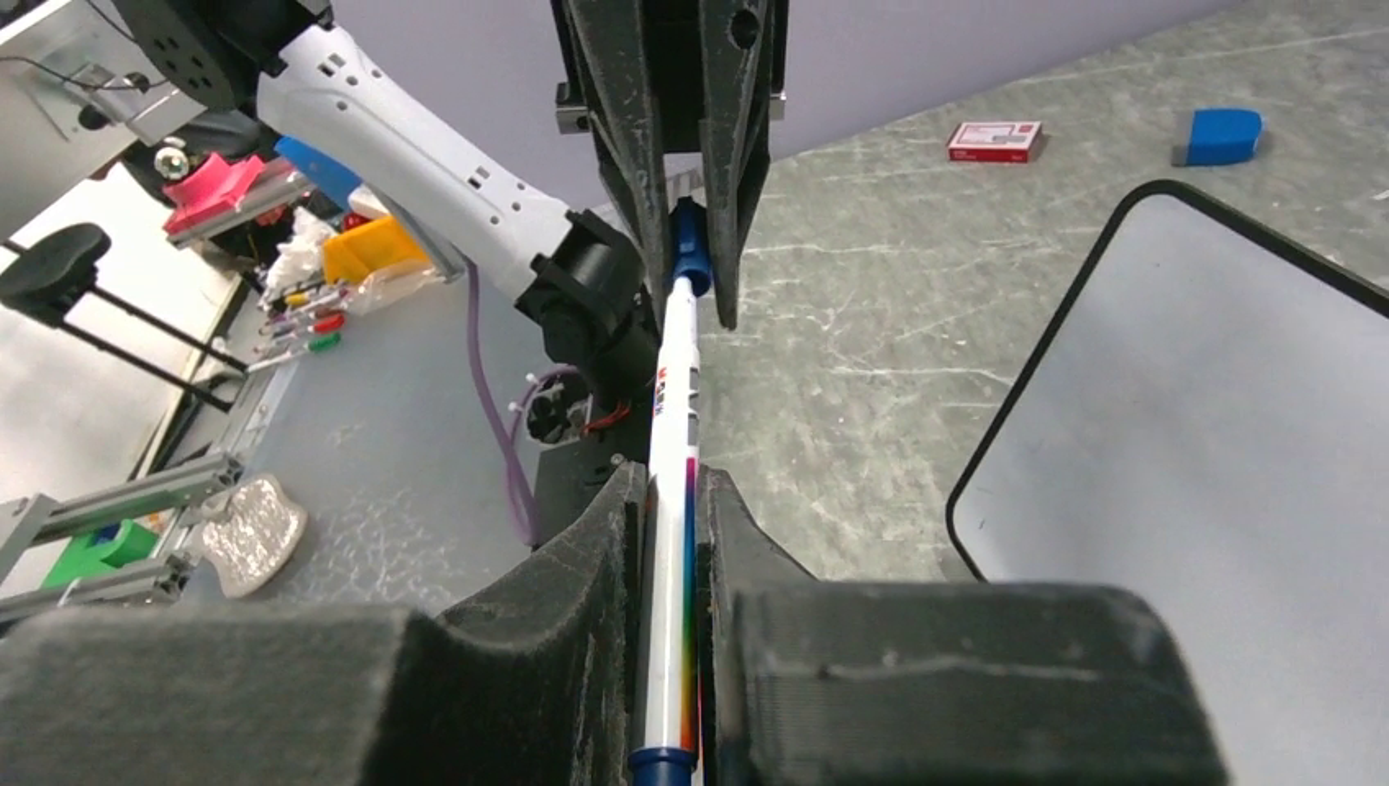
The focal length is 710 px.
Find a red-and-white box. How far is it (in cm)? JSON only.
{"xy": [999, 140], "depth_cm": 60.9}
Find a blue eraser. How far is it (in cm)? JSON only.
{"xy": [1217, 131], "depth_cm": 51.3}
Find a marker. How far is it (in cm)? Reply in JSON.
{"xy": [672, 637], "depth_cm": 11.0}
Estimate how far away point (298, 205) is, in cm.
110.6
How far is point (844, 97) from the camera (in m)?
0.709
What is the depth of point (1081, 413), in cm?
30.9
